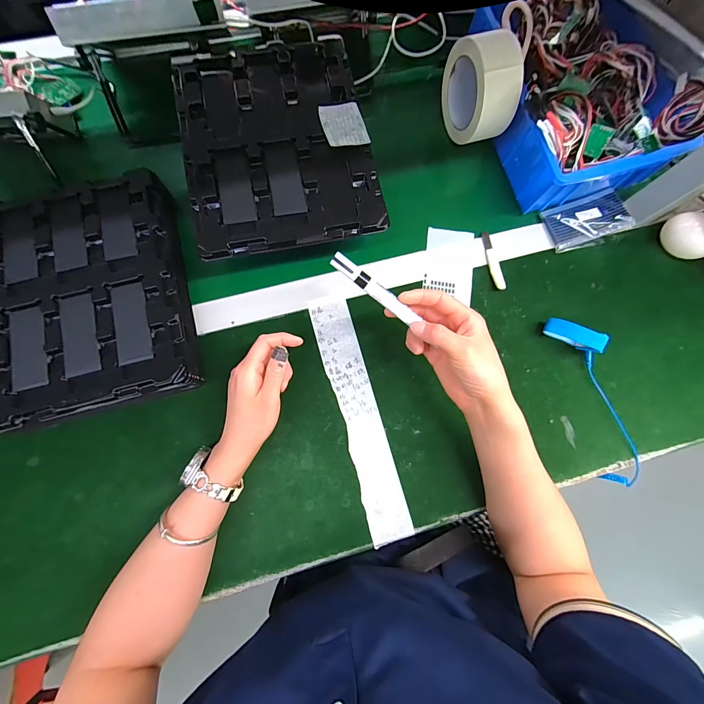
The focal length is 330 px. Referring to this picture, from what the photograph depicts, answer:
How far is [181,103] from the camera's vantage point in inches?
15.33

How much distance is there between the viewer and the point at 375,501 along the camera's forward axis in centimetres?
39.0

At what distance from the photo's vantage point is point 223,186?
0.376 meters

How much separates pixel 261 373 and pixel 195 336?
0.396 feet

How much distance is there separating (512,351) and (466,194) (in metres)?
0.276

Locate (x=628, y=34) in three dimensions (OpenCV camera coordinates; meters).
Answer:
(0.355, -0.408, 0.420)

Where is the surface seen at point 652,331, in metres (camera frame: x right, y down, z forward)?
(0.404, -0.028, 0.439)

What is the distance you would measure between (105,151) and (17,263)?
0.201 m

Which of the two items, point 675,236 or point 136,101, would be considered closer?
point 675,236

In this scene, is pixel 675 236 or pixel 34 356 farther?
pixel 675 236

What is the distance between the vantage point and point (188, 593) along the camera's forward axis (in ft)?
1.051

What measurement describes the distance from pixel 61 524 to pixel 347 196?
1.624ft

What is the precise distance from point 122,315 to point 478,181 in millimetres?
533

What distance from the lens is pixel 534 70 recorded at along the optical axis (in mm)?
427

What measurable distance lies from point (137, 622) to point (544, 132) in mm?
658

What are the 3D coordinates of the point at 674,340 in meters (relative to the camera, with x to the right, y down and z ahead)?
(0.433, -0.015, 0.439)

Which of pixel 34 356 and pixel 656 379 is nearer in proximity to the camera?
pixel 34 356

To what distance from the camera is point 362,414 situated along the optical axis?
0.406 m

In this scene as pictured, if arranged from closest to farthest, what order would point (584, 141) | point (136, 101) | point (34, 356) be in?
point (34, 356)
point (584, 141)
point (136, 101)

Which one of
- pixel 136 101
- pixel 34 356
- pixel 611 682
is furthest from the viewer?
pixel 136 101

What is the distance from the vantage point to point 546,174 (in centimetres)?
40.3

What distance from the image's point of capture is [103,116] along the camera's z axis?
467 millimetres

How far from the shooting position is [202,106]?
396 mm
